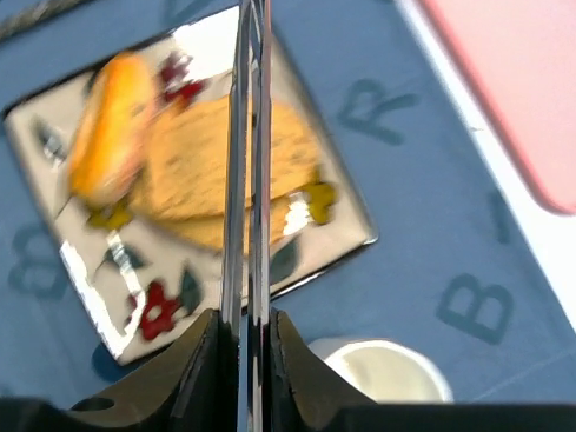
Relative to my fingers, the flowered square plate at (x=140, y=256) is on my left.
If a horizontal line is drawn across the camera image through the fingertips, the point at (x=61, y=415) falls below it.
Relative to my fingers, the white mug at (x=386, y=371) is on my right.
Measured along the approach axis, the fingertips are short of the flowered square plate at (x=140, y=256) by 13.9 cm.
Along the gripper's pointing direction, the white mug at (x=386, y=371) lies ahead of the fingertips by 3.6 cm.
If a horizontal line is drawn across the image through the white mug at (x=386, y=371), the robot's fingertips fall above it.
